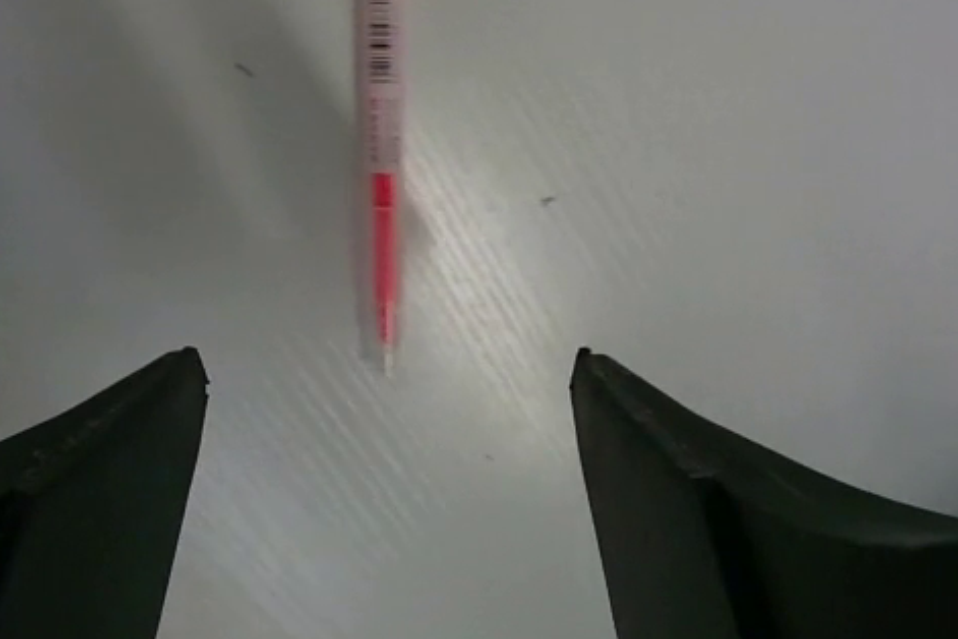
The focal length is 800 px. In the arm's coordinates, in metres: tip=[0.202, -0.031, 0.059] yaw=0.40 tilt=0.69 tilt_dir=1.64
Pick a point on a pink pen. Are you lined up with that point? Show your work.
Pink pen: pixel (381, 88)
Going straight down, the gripper lands at: (334, 294)
Gap right in the image ~ 0.012 m
Gap up in the image ~ 0.051 m
Image right, in the arm's axes = (cos(yaw), sin(yaw)) = (cos(0.40), sin(0.40)) = (0.921, 0.389)
Image up, in the arm's axes = (-sin(yaw), cos(yaw)) = (-0.389, 0.921)
Move = gap right * image right + gap up * image up = 0.012 * (0.921, 0.389) + 0.051 * (-0.389, 0.921) = (-0.009, 0.052) m
Target = tip + move = (0.202, -0.031) + (-0.009, 0.052) = (0.193, 0.021) m
Length of the move = sqrt((-0.009)**2 + 0.052**2) = 0.053 m
Lined up (within 0.02 m)? 0.053 >= 0.02, so no
